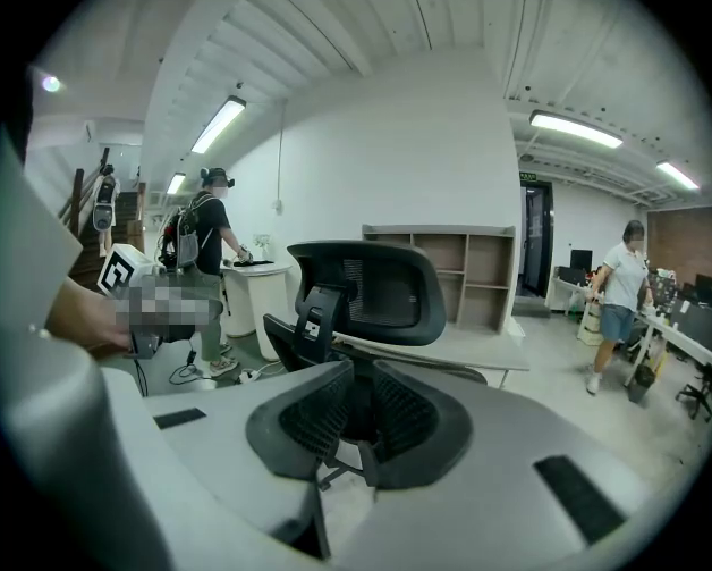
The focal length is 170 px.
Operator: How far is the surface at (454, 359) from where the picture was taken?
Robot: 69.1 centimetres.
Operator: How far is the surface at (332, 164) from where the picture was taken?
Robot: 120.2 centimetres.
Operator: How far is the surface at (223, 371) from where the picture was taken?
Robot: 112.9 centimetres.
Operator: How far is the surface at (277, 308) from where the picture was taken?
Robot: 143.8 centimetres.
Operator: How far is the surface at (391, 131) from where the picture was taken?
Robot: 92.7 centimetres.
